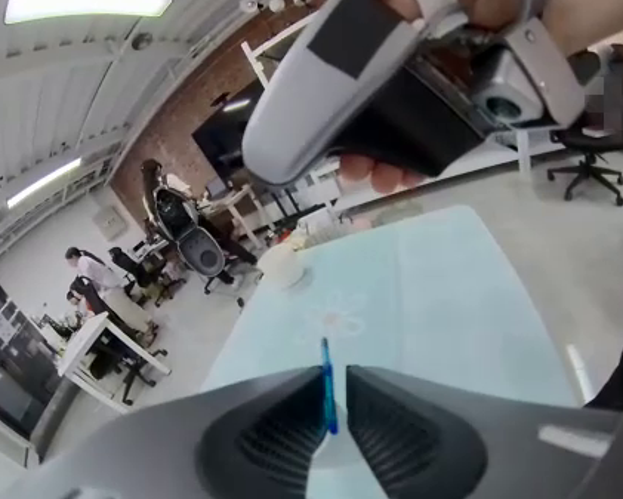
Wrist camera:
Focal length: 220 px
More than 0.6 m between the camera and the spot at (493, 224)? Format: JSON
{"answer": true}
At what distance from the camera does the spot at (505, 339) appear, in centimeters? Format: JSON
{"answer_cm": 21.4}
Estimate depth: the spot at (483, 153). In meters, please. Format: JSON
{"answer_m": 1.819}
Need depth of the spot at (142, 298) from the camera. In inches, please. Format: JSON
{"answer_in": 169.9}
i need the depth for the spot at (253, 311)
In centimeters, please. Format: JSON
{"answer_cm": 54.4}
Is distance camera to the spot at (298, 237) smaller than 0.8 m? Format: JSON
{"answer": false}
